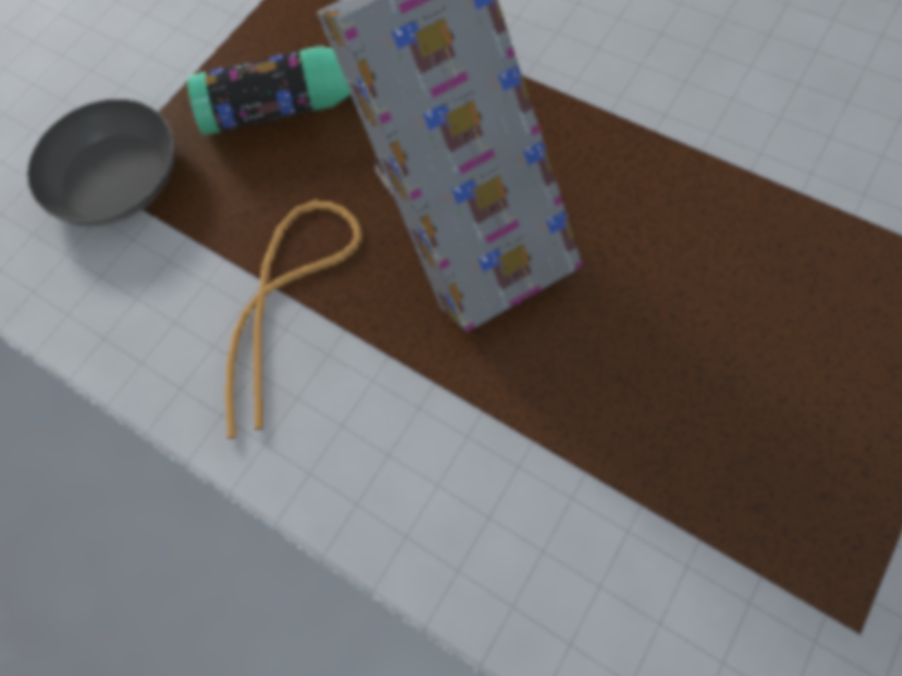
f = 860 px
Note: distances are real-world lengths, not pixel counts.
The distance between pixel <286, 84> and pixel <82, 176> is 20 cm.
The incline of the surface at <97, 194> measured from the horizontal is 0 deg.
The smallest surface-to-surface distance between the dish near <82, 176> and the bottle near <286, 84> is 2 cm.
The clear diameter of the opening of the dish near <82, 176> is 12 cm.
